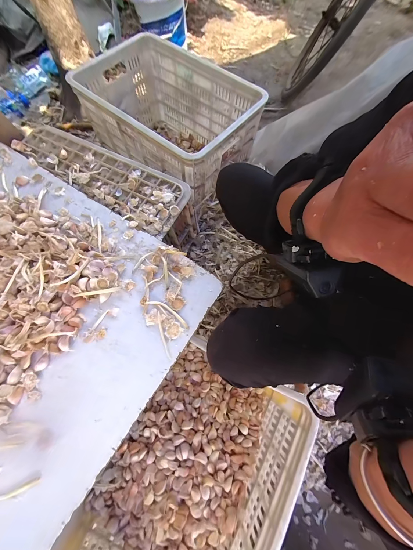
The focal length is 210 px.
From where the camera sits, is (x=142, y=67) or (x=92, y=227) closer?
(x=92, y=227)

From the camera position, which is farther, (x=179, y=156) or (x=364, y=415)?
(x=179, y=156)

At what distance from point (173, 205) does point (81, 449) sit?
1.602 feet

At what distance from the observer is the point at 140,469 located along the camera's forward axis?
19.80 inches

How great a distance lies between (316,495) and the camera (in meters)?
0.61

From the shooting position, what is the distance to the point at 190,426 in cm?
52.5

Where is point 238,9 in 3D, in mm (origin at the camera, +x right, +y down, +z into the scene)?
(173, -1445, 1135)

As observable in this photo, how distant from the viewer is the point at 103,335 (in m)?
0.39

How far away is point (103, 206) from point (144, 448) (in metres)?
0.59

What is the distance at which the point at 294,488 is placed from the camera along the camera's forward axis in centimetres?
37.4

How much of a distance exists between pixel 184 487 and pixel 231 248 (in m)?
0.62

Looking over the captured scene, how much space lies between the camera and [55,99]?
96.1cm

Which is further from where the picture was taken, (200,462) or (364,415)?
(200,462)

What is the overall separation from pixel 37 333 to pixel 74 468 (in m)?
0.23

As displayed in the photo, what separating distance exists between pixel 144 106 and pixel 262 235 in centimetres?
79.1

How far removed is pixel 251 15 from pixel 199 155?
1.29 metres

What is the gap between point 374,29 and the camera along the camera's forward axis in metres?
1.20

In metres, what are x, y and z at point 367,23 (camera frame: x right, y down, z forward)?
(0.885, -1.383, 1.146)

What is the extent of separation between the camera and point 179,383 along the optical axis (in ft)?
1.99

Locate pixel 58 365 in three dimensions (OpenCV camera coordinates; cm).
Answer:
(-26.6, 16.2, 37.4)

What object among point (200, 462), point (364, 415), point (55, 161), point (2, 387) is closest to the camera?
point (364, 415)

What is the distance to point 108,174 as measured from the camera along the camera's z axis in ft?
1.74

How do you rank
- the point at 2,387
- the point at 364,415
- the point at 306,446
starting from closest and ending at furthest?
the point at 364,415, the point at 2,387, the point at 306,446
